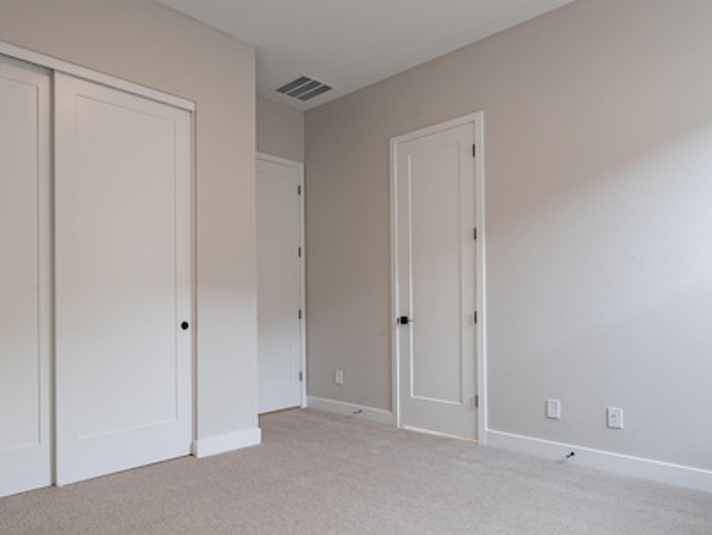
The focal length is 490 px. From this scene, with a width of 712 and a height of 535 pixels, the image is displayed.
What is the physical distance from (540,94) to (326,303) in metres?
2.49

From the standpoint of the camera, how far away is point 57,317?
8.51 feet

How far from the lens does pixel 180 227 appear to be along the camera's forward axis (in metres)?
3.25

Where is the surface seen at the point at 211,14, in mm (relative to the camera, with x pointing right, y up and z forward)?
(-1007, 1724, 3401)

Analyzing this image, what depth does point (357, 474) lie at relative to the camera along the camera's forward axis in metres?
2.99

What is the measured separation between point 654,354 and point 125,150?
3472mm

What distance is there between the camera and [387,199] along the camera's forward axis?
450cm

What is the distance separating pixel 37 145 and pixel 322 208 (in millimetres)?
2760

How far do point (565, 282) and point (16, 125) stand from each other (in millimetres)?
3514

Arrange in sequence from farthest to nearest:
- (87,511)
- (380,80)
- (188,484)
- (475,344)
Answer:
(380,80) > (475,344) > (188,484) > (87,511)

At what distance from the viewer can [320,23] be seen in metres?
3.62

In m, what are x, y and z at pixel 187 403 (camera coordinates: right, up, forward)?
(-1.17, -0.94, 3.20)

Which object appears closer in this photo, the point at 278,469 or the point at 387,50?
the point at 278,469

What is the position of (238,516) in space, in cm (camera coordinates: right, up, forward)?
(-59, -123, 228)

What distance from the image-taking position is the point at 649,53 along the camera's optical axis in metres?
3.31

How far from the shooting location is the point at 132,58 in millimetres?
3064

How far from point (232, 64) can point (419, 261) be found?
2.13 metres

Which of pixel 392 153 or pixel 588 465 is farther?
pixel 392 153

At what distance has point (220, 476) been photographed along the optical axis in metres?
2.84

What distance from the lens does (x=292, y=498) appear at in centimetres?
254

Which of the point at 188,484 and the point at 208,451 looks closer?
the point at 188,484

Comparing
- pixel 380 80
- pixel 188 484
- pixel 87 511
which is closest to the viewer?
pixel 87 511

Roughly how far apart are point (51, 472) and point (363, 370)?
2.72m
